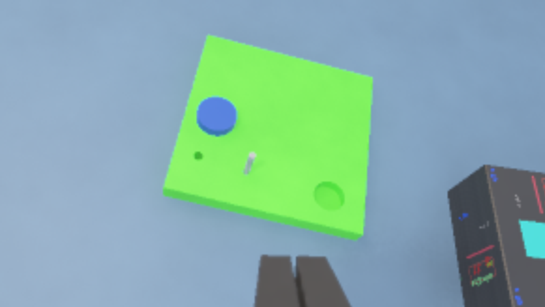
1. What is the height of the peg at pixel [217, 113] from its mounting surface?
7 mm.
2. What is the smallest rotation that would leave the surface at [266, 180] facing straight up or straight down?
0 deg.
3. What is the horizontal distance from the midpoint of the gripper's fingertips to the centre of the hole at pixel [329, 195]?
117 mm.
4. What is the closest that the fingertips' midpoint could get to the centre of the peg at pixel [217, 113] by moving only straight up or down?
143 mm.
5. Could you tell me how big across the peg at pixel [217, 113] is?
25 mm.
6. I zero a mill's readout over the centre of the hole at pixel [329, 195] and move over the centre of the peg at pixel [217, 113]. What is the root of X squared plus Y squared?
87 mm.
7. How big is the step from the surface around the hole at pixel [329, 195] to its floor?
7 mm.
